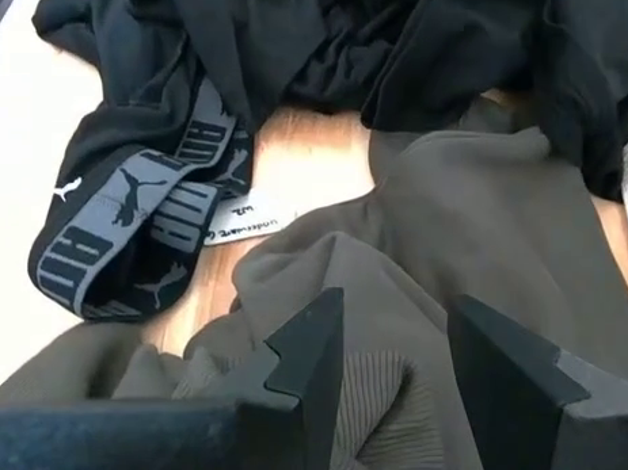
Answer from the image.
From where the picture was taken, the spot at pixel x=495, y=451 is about 76 mm away.
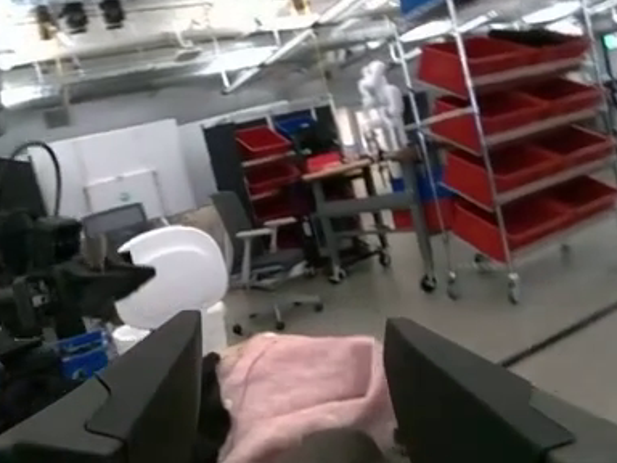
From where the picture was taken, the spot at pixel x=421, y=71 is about 3302 mm away.
